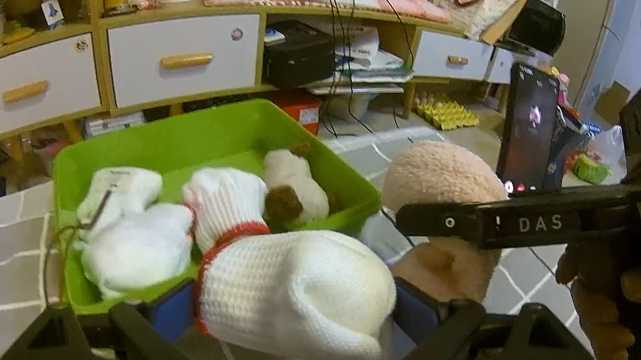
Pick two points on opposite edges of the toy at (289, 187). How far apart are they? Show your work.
True size ≈ 4.8 cm
Edges: (267, 189), (319, 185)
Size in pixels = √((319 - 267)² + (189 - 185)²) = 52 px
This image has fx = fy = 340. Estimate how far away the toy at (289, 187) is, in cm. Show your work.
Depth = focal length · true size / size in pixels = 340 · 4.8 / 52 = 31.4 cm
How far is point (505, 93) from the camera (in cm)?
150.3
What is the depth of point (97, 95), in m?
0.669
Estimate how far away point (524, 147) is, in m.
0.305
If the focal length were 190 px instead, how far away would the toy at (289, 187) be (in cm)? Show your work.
Depth = focal length · true size / size in pixels = 190 · 4.8 / 52 = 17.5 cm
